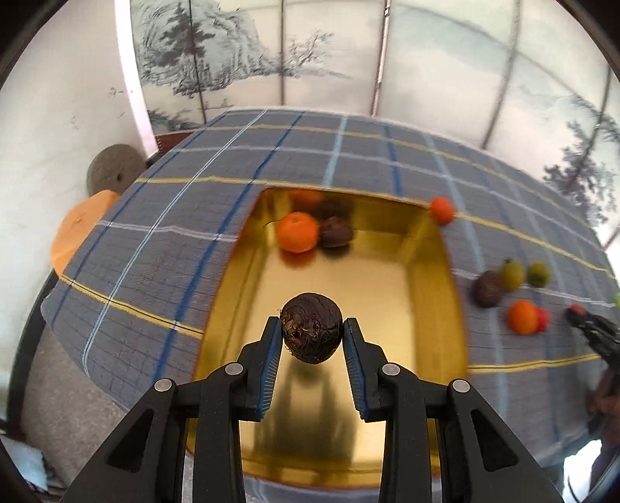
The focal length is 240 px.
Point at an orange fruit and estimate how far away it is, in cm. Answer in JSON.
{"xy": [298, 229], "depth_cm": 21.9}
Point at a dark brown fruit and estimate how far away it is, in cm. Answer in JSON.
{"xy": [310, 318], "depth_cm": 11.0}
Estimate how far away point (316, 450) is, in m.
0.133
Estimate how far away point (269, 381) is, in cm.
7.9
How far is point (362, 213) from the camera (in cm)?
24.2
